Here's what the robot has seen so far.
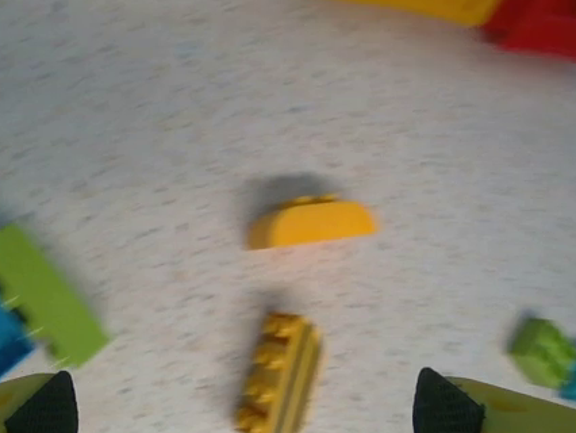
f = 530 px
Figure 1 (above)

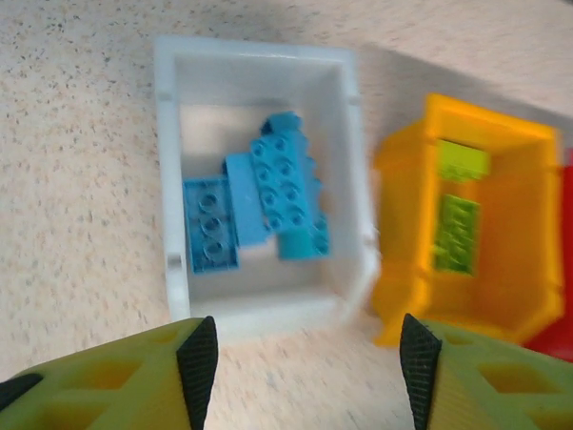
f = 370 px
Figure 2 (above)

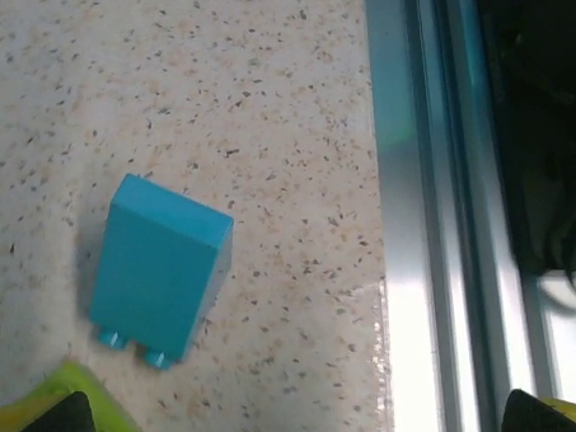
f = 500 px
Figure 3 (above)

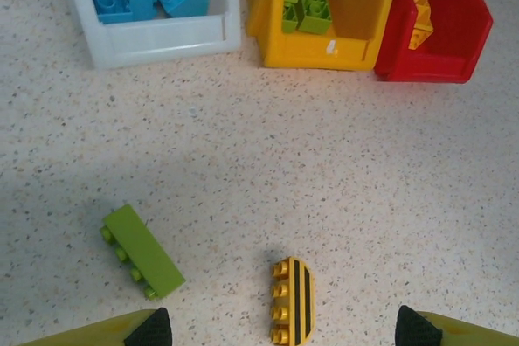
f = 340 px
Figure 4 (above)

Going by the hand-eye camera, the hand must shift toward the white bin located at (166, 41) up.
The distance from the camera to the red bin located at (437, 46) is 16.6 inches.
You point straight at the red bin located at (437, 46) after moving 7.4 inches to the right and 2.2 inches up.
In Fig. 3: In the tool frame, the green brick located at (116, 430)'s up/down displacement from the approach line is 1.5 inches down.
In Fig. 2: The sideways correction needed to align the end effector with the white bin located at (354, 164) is 1.1 inches to the right.
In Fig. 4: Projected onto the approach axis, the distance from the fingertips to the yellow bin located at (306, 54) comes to 10.9 inches.
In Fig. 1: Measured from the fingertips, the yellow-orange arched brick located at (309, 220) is 6.8 inches away.
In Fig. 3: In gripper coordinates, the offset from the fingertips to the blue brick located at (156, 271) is 1.6 inches to the left, 0.1 inches up and 1.9 inches forward.
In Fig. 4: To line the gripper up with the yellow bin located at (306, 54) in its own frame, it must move 2.1 inches up.
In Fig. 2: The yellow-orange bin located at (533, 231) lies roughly 10.0 inches from the fingertips.
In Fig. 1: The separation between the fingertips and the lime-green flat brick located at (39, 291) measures 5.6 inches.
